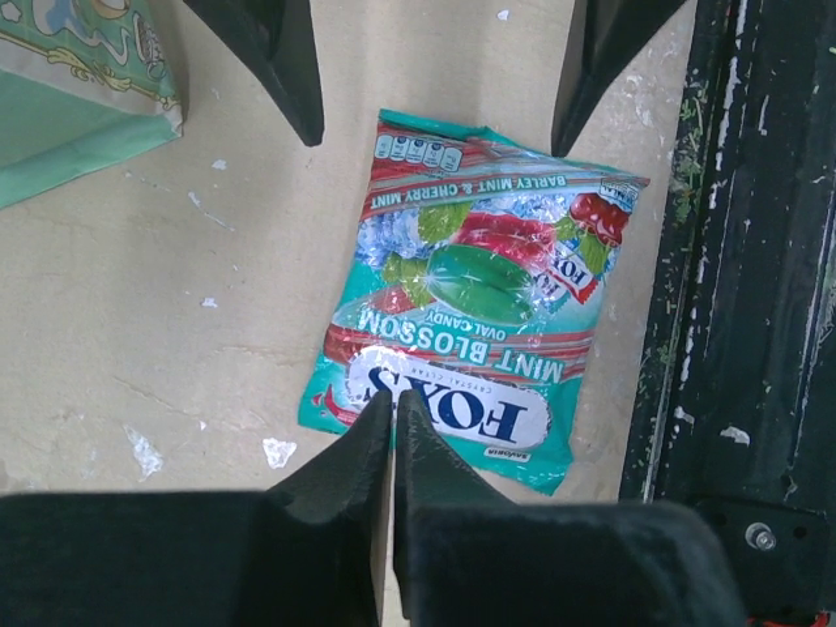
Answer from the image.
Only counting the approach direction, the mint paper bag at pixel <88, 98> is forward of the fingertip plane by 12.4 centimeters.
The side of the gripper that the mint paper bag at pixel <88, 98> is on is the left.
